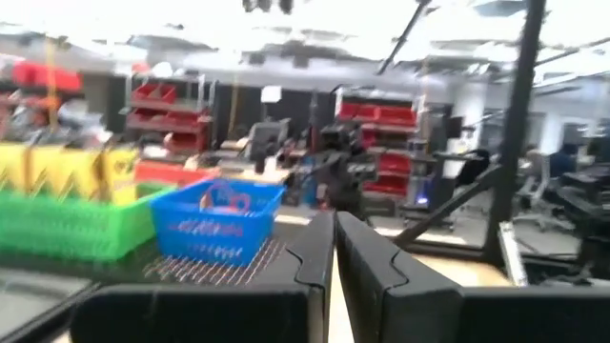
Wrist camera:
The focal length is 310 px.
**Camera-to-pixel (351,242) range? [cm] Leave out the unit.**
8

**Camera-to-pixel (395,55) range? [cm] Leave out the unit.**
444

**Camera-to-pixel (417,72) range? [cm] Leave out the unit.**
451

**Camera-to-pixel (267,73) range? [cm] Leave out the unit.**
460

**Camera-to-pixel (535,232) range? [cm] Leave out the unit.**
397

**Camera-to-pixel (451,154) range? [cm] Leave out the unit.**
381

